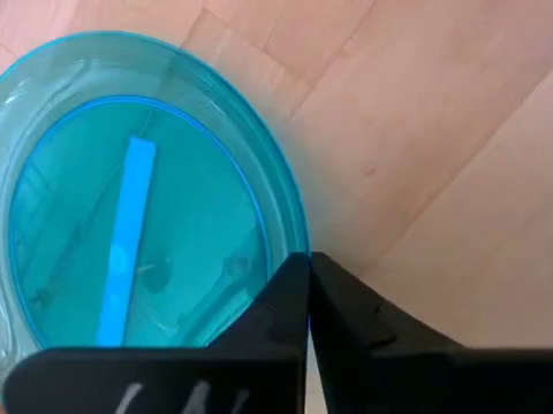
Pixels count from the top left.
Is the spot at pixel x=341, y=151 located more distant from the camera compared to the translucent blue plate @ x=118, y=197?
nope

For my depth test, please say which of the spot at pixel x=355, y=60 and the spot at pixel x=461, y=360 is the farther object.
spot at pixel x=355, y=60

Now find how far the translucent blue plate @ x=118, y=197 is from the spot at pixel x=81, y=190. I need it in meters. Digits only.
0.018

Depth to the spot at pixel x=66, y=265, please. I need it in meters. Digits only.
0.146

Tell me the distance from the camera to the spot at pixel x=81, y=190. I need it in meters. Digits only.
0.140

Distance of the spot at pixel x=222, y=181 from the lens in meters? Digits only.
0.121

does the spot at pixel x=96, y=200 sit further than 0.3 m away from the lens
nope

